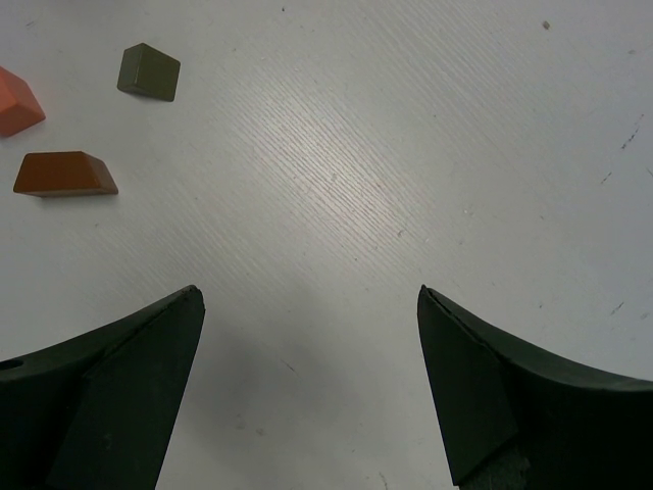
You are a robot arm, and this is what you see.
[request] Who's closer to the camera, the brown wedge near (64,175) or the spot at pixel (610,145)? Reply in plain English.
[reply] Between the brown wedge near (64,175) and the spot at pixel (610,145), the one closer to the camera is the brown wedge near (64,175).
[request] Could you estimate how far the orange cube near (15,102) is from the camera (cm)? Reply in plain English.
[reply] The estimated depth of the orange cube near (15,102) from the camera is 24.9 centimetres.
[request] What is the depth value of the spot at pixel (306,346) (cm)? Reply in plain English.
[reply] The depth of the spot at pixel (306,346) is 29.7 centimetres.
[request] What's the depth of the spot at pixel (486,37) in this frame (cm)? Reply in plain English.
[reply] From the lens, the spot at pixel (486,37) is about 30.2 centimetres away.
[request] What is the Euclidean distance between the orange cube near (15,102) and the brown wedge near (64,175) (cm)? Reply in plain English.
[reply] The distance separating the orange cube near (15,102) and the brown wedge near (64,175) is roughly 5.4 centimetres.
